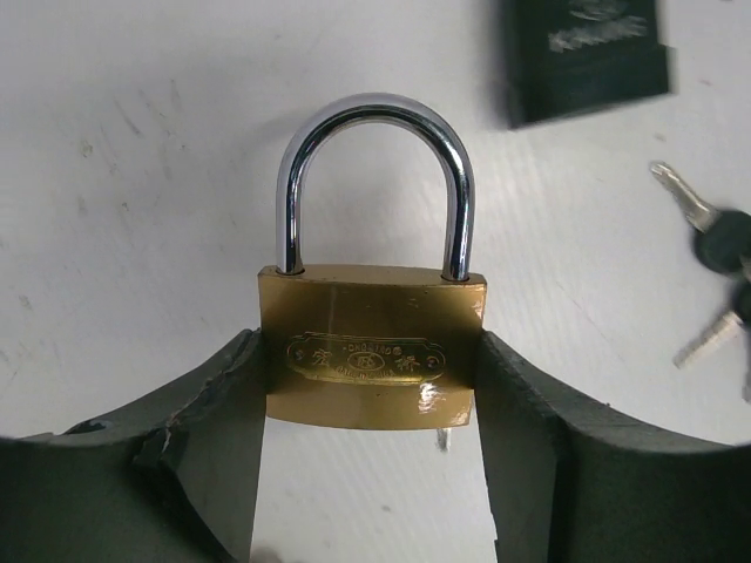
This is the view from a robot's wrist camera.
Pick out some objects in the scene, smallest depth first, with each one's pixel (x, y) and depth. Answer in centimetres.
1. dark green box: [563, 58], 15.5 cm
2. key with black head: [722, 237], 19.6 cm

